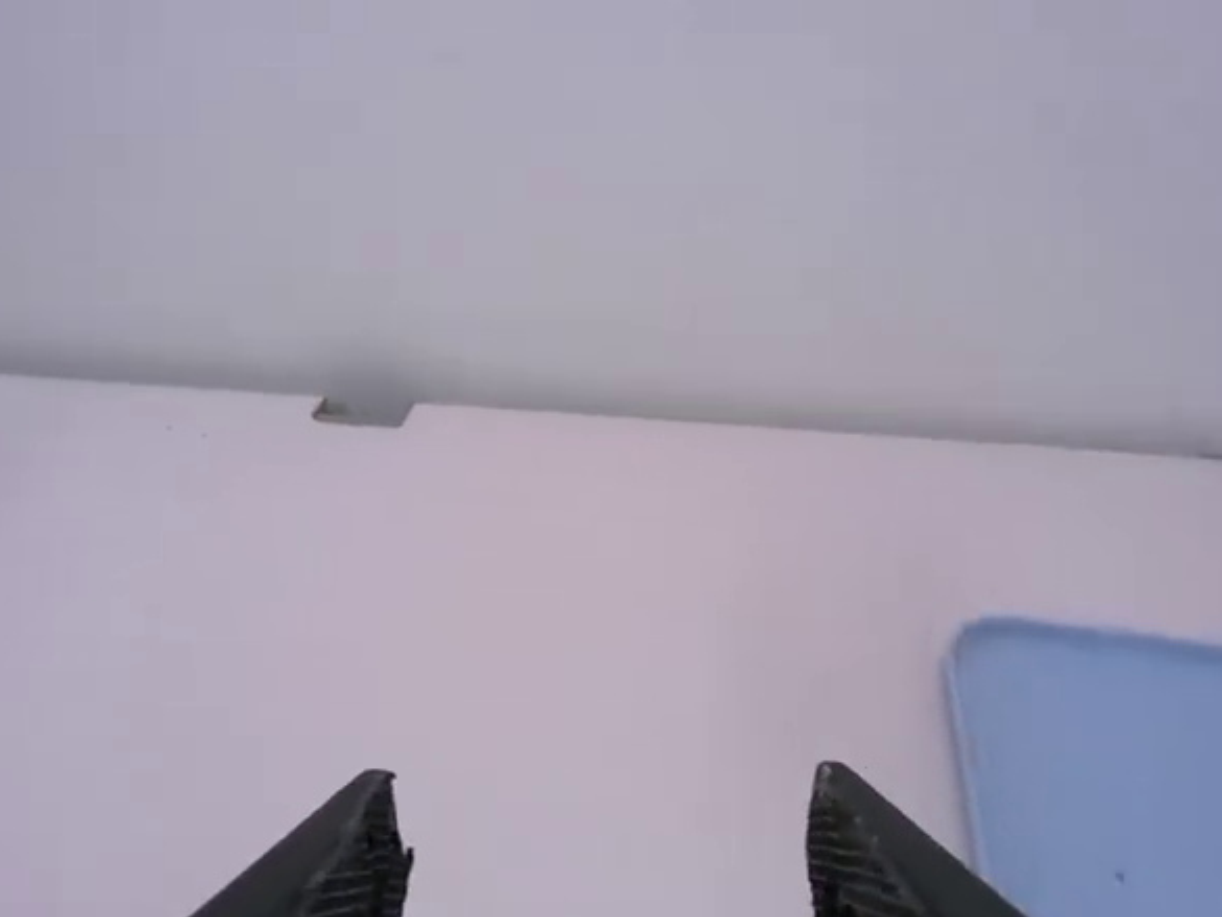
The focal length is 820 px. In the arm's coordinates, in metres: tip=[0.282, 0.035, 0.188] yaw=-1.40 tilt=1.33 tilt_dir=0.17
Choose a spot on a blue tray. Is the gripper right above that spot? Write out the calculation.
Blue tray: pixel (1110, 746)
Where the gripper would land: below the image
Error right in the image ≈ 0.220 m
Error up in the image ≈ 0.158 m
Image right, in the arm's axes = (cos(yaw), sin(yaw)) = (cos(-1.40), sin(-1.40)) = (0.170, -0.985)
Image up, in the arm's axes = (-sin(yaw), cos(yaw)) = (0.985, 0.170)
Move = error right * image right + error up * image up = 0.220 * (0.170, -0.985) + 0.158 * (0.985, 0.170) = (0.193, -0.190) m
Target = tip + move = (0.282, 0.035) + (0.193, -0.190) = (0.475, -0.155) m
Distance to move = sqrt(0.193^2 + (-0.190)^2) = 0.271 m
Lined up (within 0.02 m)? 0.271 >= 0.02, so no
